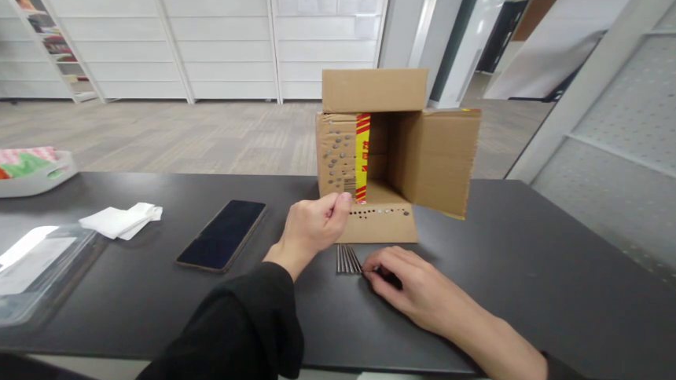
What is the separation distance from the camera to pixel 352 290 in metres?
0.362

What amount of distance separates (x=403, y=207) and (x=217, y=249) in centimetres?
30.4

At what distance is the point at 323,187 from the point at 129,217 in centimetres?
34.3

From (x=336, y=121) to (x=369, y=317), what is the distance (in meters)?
0.334

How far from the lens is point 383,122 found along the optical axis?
0.511m

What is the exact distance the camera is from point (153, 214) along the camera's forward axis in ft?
1.416

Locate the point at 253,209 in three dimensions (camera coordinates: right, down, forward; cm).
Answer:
(-15.5, 4.5, 44.7)

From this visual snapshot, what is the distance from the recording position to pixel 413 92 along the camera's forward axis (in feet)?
1.105

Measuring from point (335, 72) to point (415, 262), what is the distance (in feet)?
1.104

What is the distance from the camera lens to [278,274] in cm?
29.6

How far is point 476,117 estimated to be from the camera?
31.6 cm

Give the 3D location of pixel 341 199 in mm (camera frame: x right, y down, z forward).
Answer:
(3, 14, 329)

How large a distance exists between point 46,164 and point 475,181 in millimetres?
992

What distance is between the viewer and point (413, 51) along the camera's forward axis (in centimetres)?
250.2

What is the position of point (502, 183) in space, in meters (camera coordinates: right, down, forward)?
(0.374, -0.028, 0.624)

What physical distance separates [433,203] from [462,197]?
0.042 m

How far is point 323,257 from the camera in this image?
395 mm

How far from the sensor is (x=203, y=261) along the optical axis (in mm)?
360
